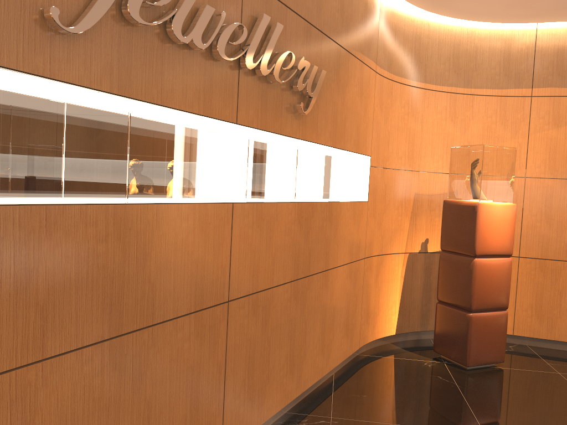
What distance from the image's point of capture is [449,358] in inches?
177

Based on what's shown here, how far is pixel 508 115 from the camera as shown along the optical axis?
5.11 meters

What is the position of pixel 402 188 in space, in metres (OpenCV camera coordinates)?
(1.18, -0.23, 4.88)

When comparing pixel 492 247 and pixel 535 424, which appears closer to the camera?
pixel 535 424

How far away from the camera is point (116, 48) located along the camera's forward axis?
1795 millimetres

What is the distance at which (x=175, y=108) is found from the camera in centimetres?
209

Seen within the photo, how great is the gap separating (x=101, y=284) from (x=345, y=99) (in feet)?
8.30

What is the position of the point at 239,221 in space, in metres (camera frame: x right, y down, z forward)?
(-0.23, 0.05, 2.59)

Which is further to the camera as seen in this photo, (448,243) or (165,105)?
(448,243)

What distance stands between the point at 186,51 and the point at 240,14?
1.62 ft

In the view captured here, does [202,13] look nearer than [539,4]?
Yes

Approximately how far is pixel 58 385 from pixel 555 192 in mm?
4928

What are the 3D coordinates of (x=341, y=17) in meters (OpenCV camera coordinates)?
(0.43, -1.42, 3.59)

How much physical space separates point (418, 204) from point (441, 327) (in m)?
1.23

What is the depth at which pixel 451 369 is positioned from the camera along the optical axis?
14.3ft

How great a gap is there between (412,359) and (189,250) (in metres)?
3.06

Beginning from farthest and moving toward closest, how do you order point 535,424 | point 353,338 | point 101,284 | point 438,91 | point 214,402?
1. point 438,91
2. point 353,338
3. point 535,424
4. point 214,402
5. point 101,284

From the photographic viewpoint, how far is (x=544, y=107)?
5015 millimetres

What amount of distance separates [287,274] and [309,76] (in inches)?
49.3

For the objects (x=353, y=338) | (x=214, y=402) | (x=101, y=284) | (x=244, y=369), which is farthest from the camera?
(x=353, y=338)

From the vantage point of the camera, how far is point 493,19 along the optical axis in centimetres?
489

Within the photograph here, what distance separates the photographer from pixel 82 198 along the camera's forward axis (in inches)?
67.5

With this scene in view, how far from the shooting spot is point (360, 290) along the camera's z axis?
4.39 metres
